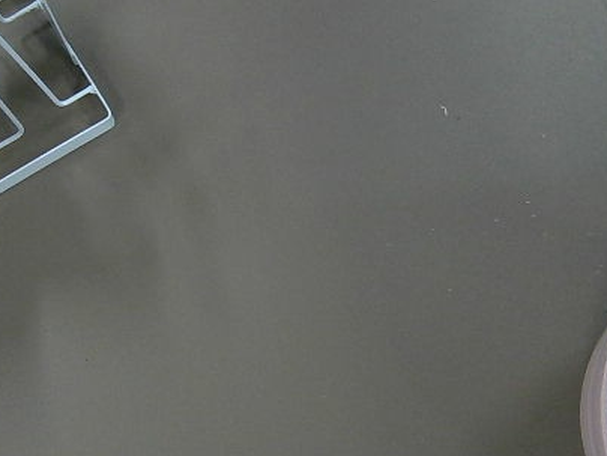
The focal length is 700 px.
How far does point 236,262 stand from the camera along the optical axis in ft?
1.520

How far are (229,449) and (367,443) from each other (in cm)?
8.8

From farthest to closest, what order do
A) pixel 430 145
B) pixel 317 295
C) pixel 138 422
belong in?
pixel 430 145 → pixel 317 295 → pixel 138 422

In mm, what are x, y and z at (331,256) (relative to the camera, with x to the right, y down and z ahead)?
(18, 19, 469)

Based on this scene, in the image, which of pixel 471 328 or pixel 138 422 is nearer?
pixel 138 422

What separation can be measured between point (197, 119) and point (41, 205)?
4.81 inches

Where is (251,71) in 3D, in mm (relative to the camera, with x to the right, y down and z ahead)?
(-37, -110, 501)

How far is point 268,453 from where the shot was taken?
43.2 centimetres

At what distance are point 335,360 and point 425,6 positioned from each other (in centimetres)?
26.2

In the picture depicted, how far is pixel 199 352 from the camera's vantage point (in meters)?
0.446

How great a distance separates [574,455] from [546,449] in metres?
0.018

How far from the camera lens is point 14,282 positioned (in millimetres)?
449

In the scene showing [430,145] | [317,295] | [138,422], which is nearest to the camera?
[138,422]

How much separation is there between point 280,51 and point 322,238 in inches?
5.47

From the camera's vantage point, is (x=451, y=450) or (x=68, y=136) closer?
(x=451, y=450)

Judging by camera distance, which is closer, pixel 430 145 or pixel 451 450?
pixel 451 450

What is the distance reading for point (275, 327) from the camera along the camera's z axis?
1.489 ft

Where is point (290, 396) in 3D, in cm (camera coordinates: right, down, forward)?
(-0.8, 10.8, 44.3)

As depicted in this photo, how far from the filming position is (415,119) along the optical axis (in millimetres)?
500

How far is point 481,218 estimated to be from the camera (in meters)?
0.484

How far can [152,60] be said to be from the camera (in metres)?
0.498

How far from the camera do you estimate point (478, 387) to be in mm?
453

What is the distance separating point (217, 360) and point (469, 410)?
6.46 inches
